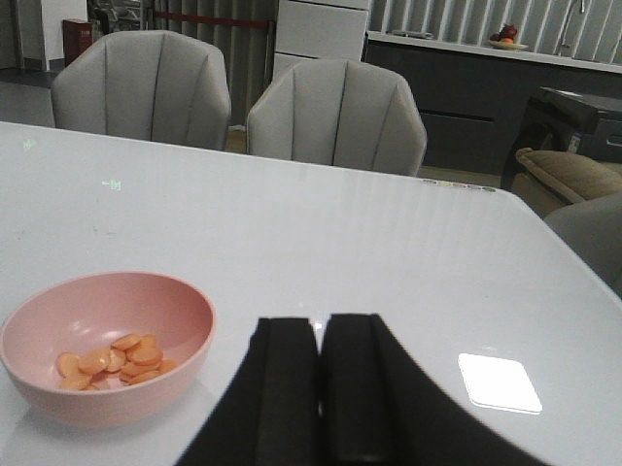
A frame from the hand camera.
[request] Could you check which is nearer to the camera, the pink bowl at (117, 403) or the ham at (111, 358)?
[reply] Checking the pink bowl at (117, 403) against the ham at (111, 358), the one with less depth is the pink bowl.
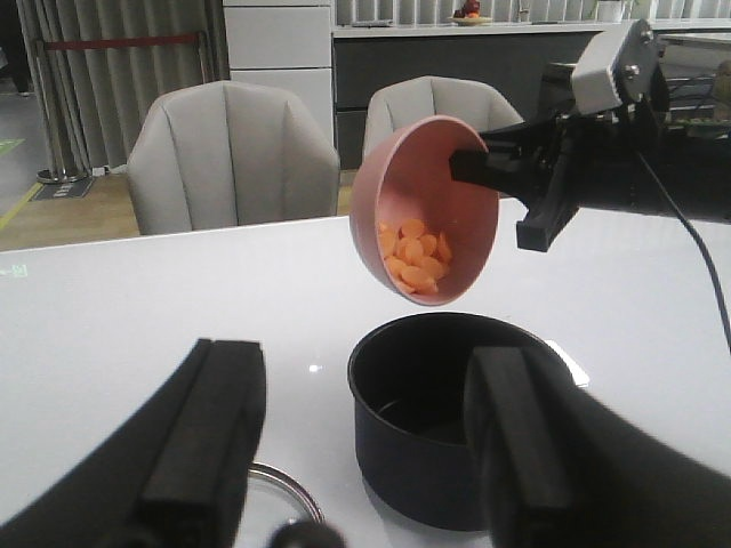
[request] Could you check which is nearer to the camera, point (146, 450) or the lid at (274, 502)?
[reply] Checking point (146, 450) against the lid at (274, 502), the one with less depth is point (146, 450).
